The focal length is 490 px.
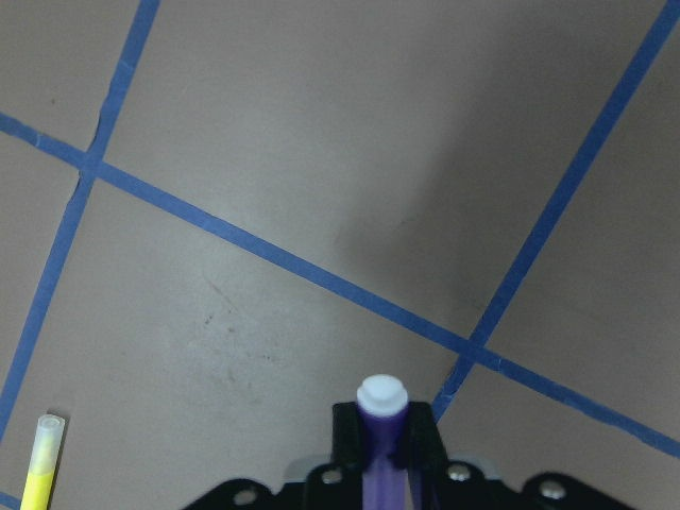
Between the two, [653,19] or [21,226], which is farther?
[21,226]

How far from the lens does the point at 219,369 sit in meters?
0.300

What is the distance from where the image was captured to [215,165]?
0.272 m

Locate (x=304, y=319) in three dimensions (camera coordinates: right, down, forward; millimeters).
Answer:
(-23, 37, 290)

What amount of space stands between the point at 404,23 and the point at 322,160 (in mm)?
81

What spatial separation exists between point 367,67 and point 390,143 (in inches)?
1.61

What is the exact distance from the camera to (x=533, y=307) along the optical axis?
28.2cm

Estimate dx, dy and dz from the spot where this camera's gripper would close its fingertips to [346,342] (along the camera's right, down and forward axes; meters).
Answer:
(-0.010, -0.007, 0.131)

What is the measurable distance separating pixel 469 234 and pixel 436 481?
0.183m

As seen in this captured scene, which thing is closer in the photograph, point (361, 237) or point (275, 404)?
point (361, 237)

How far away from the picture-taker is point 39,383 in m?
0.308

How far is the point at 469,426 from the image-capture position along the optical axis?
0.987ft

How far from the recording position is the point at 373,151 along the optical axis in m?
0.266

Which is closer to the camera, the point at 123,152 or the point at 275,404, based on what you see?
the point at 123,152

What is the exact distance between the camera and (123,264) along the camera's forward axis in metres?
0.287

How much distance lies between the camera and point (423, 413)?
5.66 inches

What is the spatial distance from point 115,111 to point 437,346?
22.4 cm

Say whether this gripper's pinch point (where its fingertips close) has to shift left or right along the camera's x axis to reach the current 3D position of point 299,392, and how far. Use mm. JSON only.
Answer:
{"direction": "left", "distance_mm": 39}

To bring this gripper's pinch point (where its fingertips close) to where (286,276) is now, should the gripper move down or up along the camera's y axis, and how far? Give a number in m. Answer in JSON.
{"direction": "up", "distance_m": 0.046}

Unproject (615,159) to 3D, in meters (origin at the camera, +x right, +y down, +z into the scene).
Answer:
(0.145, -0.052, 0.261)

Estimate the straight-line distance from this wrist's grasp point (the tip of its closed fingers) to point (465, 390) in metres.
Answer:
0.150

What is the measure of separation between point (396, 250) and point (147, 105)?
15.7cm

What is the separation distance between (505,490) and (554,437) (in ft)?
0.734

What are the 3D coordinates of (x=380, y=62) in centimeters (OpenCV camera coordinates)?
(2.0, -10.1, 25.6)

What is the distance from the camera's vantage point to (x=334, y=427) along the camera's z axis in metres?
0.140
